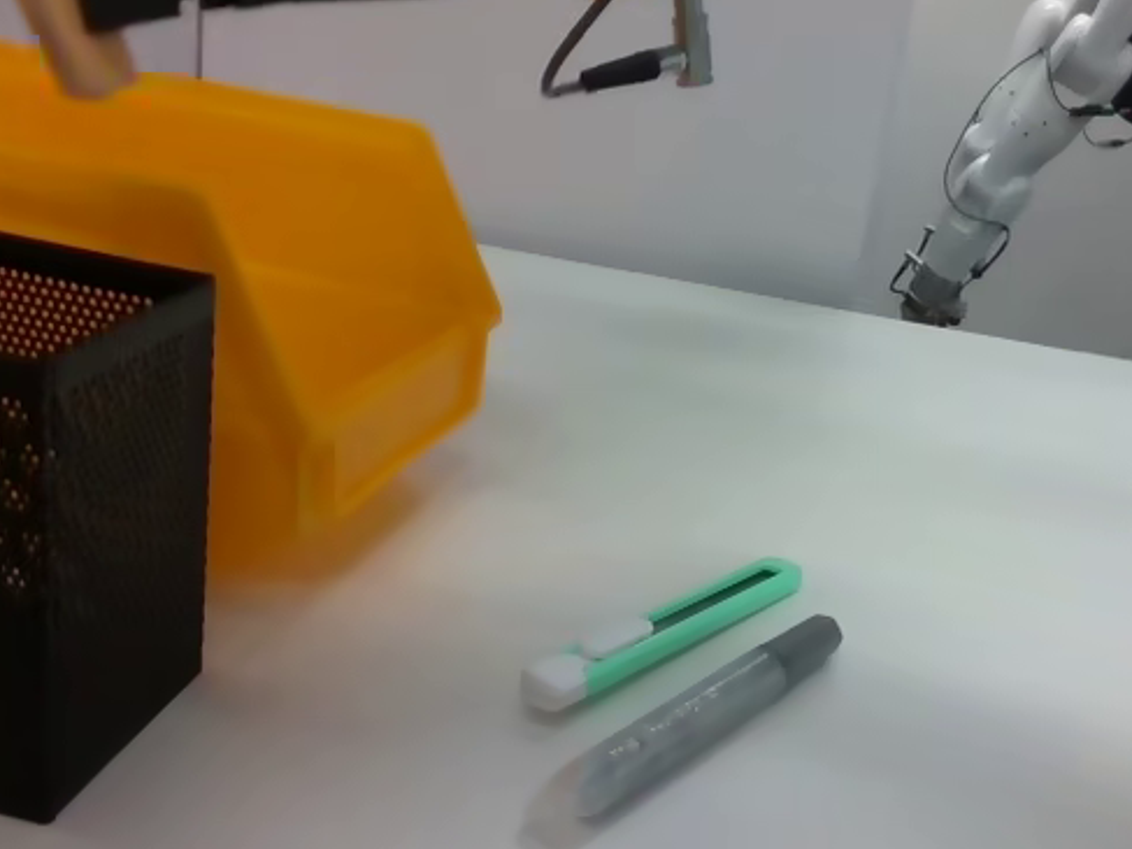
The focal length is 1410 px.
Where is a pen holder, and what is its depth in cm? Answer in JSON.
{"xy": [19, 517], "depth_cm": 28.7}
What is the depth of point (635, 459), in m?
0.552
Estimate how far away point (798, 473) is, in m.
0.560
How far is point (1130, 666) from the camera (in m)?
0.446
